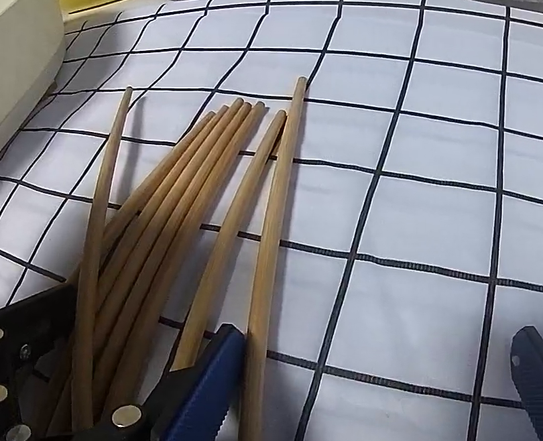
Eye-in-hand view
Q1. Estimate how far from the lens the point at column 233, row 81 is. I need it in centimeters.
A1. about 21.2cm

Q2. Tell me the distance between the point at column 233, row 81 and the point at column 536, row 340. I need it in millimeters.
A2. about 186mm

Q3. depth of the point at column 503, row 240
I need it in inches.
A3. about 4.9in

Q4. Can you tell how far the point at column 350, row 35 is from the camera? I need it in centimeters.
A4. about 20.7cm

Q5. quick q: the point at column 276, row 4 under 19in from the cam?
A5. yes

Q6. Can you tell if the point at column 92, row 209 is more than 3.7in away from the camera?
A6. yes

